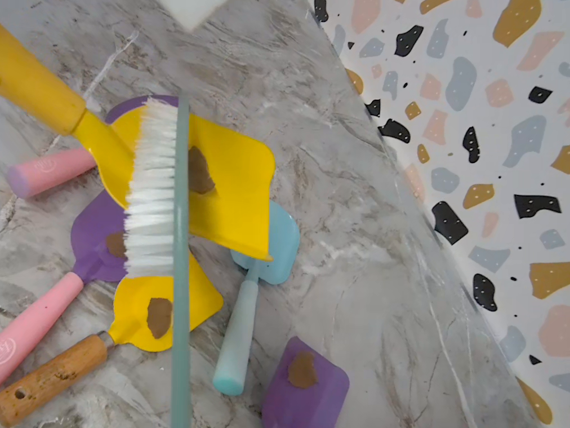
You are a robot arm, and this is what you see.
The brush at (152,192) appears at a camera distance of 4.5 in.
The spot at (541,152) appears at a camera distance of 21.8 in.
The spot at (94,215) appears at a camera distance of 11.7 in.
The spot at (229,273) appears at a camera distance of 14.6 in.
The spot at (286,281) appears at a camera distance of 16.1 in.
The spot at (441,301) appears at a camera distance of 21.4 in.
